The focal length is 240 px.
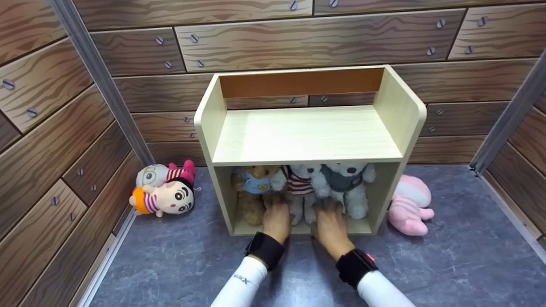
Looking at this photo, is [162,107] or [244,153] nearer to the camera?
[244,153]

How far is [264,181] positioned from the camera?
68.5 cm

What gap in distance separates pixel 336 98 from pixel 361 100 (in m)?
0.074

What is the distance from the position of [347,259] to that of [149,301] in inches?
18.73

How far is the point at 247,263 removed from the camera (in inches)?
19.68

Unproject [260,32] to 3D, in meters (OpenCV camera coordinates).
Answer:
(-0.032, -0.309, 0.604)

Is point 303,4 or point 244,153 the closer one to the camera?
point 244,153

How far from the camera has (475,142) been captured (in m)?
0.827

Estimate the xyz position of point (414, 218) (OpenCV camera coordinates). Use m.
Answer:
(0.370, 0.172, 0.646)

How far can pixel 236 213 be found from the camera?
723mm

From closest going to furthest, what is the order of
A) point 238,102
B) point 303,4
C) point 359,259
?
point 359,259 < point 303,4 < point 238,102

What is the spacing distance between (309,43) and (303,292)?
616 millimetres

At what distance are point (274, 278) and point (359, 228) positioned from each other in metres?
0.269

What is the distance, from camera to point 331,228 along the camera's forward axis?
0.564 metres

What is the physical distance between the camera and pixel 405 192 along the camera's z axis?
27.15 inches

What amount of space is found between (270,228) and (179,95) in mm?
483

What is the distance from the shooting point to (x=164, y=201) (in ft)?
2.298

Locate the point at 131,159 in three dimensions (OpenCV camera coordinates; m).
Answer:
(-0.506, 0.022, 0.852)

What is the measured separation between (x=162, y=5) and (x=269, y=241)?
612 mm

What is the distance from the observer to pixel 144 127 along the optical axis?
2.717ft

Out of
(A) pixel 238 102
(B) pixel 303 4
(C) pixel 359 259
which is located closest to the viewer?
(C) pixel 359 259

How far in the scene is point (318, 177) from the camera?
635mm

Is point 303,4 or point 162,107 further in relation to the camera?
point 162,107
